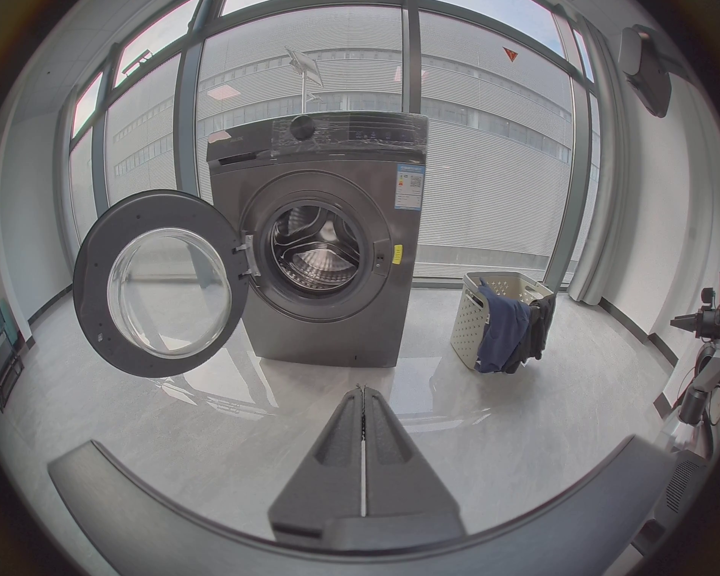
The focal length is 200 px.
The machine located at (328,239) — depth? Answer in cm.
=> Looks like 79.5cm.
The spot at (302,322) — depth? Answer in cm.
=> Looks like 64.5cm.
The spot at (272,374) — depth? Answer in cm.
=> Looks like 70.7cm.
The spot at (241,404) — depth? Answer in cm.
=> Looks like 57.3cm.
The spot at (508,244) — depth? Answer in cm.
=> Looks like 129.6cm.
The spot at (201,173) — depth? Answer in cm.
=> Looks like 104.2cm.
distance camera the spot at (372,201)
Answer in cm.
=> I'd estimate 46.2cm.
Checking: how far is the spot at (462,148) from my camera right now? Answer in cm.
=> Somewhere near 100.4cm.
